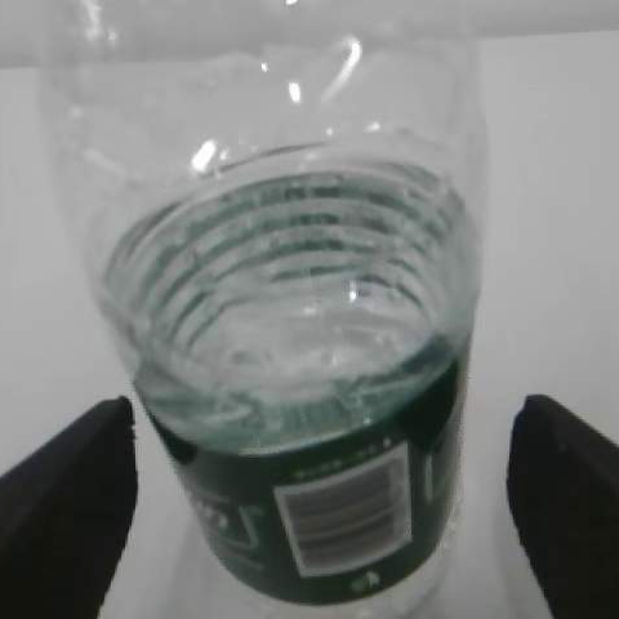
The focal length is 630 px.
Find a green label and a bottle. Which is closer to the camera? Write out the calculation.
Green label: pixel (325, 522), depth ≈ 9.9 cm
Bottle: pixel (271, 161), depth ≈ 28.9 cm
Compare the depths: 9.9 < 28.9
Closer to the camera: green label
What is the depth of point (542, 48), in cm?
33.8
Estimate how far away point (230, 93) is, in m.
0.34
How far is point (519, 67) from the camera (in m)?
0.33
